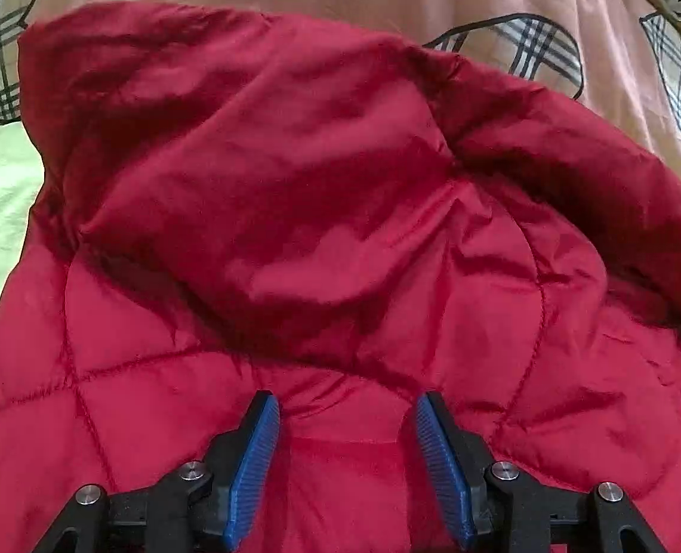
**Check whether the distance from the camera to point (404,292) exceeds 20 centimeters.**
nope

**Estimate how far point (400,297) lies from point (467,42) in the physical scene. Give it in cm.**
25 centimeters

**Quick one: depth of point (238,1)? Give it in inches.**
8 inches

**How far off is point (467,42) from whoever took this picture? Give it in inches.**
10 inches

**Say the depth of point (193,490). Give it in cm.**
6 centimeters

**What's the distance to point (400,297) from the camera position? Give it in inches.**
5 inches

